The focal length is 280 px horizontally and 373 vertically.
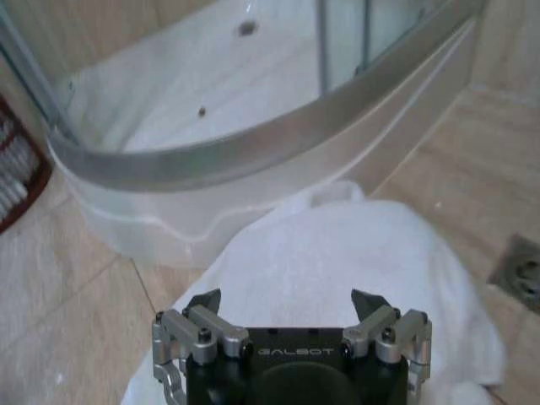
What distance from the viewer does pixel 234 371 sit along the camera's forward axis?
4.65 inches

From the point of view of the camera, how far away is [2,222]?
69.9 cm

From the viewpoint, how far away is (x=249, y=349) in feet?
0.409
